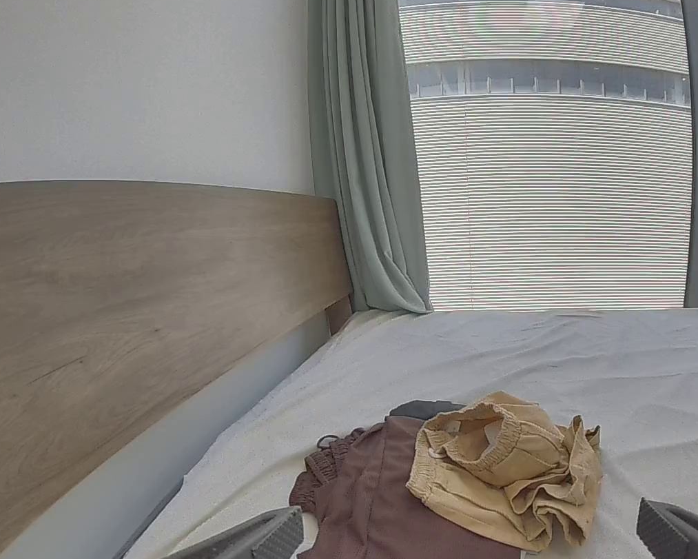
<question>The surface at (x=659, y=149) — depth? Round it. Tell me briefly.</question>
<answer>It's about 45 inches away.</answer>
<question>From this vantage point, how far off is the surface at (x=255, y=220)? Round it. Tell me briefly.</question>
<answer>38 inches or so.</answer>
<question>Identify whichever of the surface at (x=528, y=126) and the surface at (x=267, y=299) lies farther from the camera. Tell me briefly.</question>
<answer>The surface at (x=528, y=126) is farther.</answer>
<question>From where the camera is, is the surface at (x=673, y=319) the more distant one compared to the surface at (x=572, y=116)? Answer yes or no.</question>
<answer>no</answer>
<question>What's the distance to the surface at (x=563, y=240) from the camera position? Round it. Tell me briefly.</question>
<answer>It's about 52 inches away.</answer>
<question>In the actual world, the surface at (x=563, y=240) is how far from the surface at (x=528, y=126)? Round it. Tell me briefly.</question>
<answer>approx 20 inches</answer>
